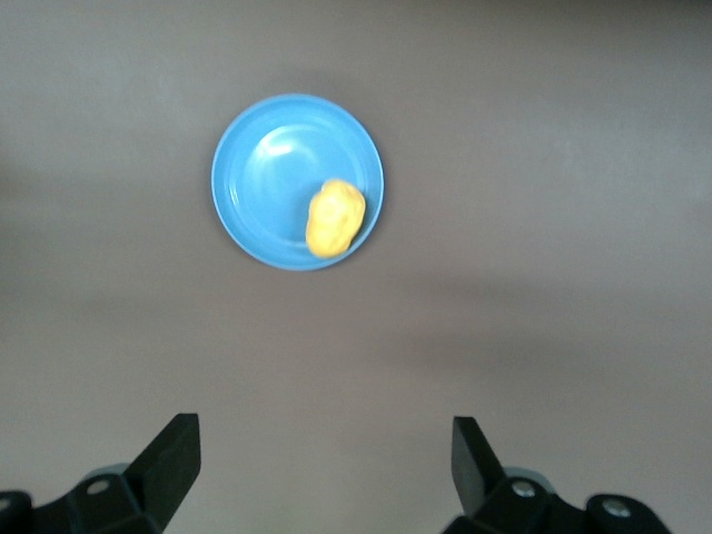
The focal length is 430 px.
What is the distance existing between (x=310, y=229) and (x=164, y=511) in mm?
382

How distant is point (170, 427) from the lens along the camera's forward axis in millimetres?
136

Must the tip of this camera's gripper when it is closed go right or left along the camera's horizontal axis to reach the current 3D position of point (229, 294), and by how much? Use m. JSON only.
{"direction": "left", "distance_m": 0.152}

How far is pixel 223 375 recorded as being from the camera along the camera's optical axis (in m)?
0.566

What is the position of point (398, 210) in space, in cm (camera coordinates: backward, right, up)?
(-53.1, 4.9, 7.1)

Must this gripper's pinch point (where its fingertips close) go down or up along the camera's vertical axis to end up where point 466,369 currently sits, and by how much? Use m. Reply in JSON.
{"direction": "down", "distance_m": 0.076}

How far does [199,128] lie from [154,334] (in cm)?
26.5

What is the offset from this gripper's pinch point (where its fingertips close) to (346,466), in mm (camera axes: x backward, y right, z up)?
(-435, -6, -217)

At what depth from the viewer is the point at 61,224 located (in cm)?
52.0

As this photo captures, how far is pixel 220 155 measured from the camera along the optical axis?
49.3 cm

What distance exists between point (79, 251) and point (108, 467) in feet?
0.988

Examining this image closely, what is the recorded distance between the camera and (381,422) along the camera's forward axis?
1.925 ft

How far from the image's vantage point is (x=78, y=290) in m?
0.537

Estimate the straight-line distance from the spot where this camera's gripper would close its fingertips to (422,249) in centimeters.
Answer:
39.7

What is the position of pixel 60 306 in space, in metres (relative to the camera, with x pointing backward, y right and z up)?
(-0.540, -0.377, -0.048)

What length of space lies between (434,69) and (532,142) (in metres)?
0.148

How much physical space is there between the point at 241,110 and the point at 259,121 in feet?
0.092

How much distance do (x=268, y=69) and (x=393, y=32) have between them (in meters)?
0.149

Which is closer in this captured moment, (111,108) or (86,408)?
(111,108)

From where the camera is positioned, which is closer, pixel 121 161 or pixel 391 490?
pixel 121 161

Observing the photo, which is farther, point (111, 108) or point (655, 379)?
point (655, 379)

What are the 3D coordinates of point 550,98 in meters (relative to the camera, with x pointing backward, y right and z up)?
(-0.511, 0.229, 0.204)

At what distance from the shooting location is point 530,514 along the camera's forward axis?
0.095 metres

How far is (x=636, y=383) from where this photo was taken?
58.6 cm

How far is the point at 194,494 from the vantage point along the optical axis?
601 mm
